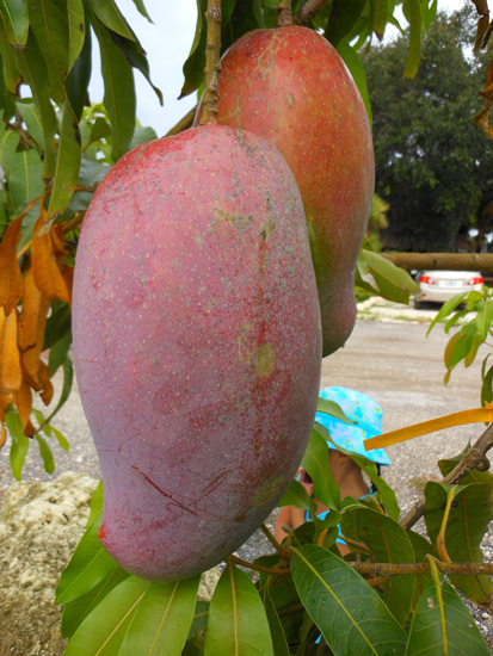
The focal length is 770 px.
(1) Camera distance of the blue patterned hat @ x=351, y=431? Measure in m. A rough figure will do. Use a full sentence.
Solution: The z-distance from the camera to the blue patterned hat @ x=351, y=431 is 2.0 metres.
